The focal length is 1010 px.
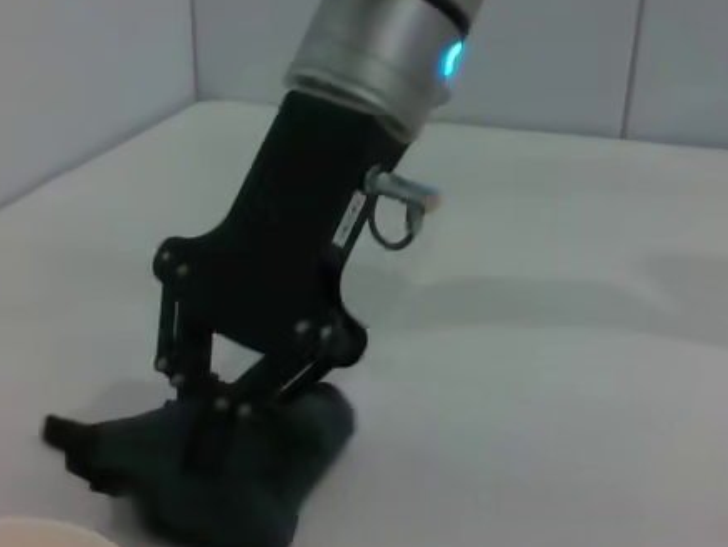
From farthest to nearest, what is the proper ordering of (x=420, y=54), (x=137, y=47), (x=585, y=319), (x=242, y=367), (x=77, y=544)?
(x=137, y=47), (x=585, y=319), (x=242, y=367), (x=420, y=54), (x=77, y=544)

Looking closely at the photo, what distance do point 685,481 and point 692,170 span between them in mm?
427

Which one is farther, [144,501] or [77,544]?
[144,501]

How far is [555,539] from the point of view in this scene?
395 millimetres

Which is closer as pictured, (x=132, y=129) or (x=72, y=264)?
(x=72, y=264)

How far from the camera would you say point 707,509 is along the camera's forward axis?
0.417 meters

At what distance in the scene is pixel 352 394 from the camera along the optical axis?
482 mm

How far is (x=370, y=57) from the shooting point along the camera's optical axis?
35.2 cm

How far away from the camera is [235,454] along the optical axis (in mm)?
361

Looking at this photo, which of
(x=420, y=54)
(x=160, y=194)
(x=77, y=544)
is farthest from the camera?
(x=160, y=194)

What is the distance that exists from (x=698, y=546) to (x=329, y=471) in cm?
14.6

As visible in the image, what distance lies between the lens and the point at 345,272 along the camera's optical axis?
60.6 centimetres

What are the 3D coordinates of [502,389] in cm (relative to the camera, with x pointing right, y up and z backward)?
(6.6, -5.6, -49.4)

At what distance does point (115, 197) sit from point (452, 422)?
340 millimetres

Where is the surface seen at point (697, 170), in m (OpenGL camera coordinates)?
(0.260, 0.080, -0.808)

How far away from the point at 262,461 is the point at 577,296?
0.921ft

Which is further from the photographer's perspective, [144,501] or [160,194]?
[160,194]

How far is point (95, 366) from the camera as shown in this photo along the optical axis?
0.495m

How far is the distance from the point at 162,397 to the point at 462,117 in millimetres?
499

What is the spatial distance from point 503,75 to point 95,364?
495 millimetres

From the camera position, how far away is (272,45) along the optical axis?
0.903 metres

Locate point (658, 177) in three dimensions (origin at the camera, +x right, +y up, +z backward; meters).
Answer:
(0.226, 0.074, -0.792)

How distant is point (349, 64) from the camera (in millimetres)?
353
